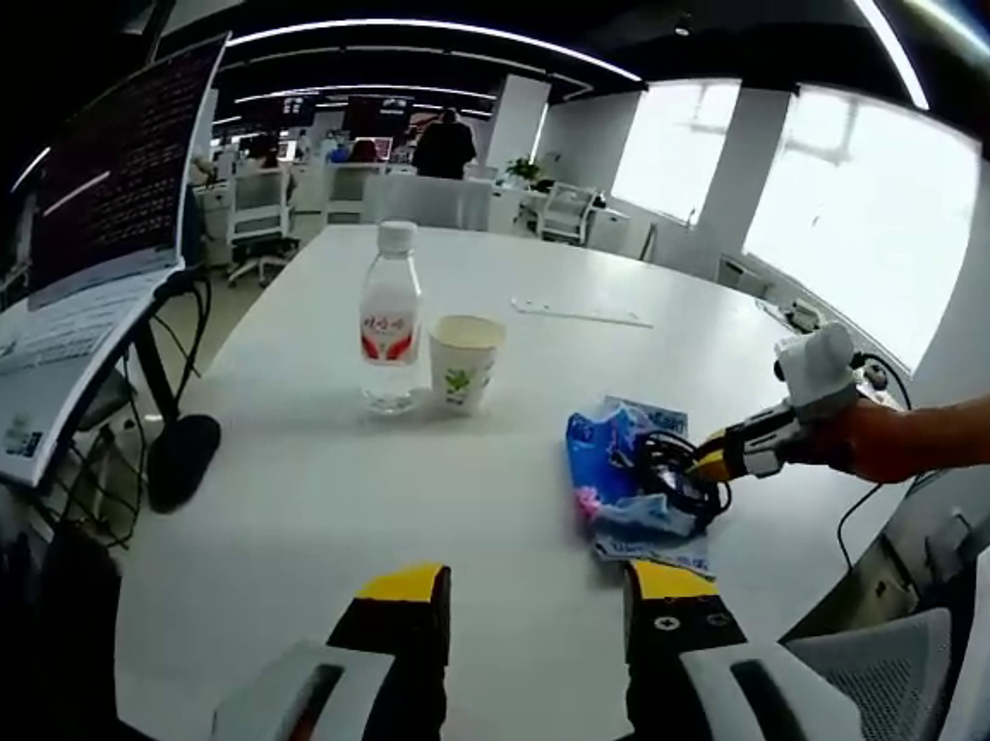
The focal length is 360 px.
How wide is the paper cup, so I know how far to open the claw?
It's about 0.061m across.
How long is the paper cup physically?
Around 0.090m, longest side.
Is the packet farther from the camera than the table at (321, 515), or is it the other way around?
Looks like the packet.
Next: the paper cup or the thin flat strip, which is closer to the camera?
The paper cup.
